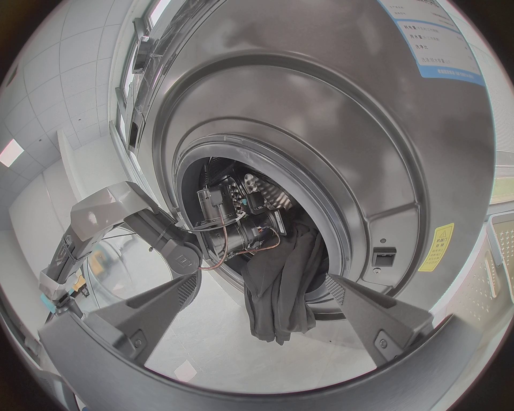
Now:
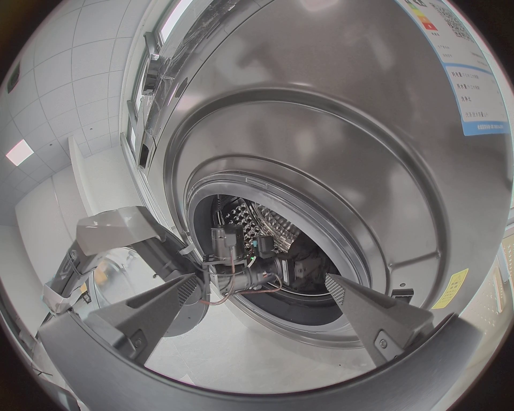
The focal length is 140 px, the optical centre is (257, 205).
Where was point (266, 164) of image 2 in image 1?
[250, 124]
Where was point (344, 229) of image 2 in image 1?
[326, 186]
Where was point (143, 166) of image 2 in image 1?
[133, 146]
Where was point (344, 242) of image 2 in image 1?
[327, 199]
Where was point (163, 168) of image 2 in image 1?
[152, 140]
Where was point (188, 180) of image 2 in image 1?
[175, 150]
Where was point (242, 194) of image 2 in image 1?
[227, 157]
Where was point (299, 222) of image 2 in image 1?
[281, 179]
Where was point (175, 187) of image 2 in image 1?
[164, 160]
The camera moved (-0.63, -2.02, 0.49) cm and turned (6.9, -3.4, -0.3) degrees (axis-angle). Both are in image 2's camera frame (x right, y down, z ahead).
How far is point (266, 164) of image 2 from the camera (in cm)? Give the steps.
In image 1: (250, 124)
Lens distortion: too large to triangulate
Depth by eye: about 10.4 cm
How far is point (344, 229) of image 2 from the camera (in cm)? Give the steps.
In image 1: (326, 186)
Lens distortion: too large to triangulate
Depth by eye: about 9.1 cm
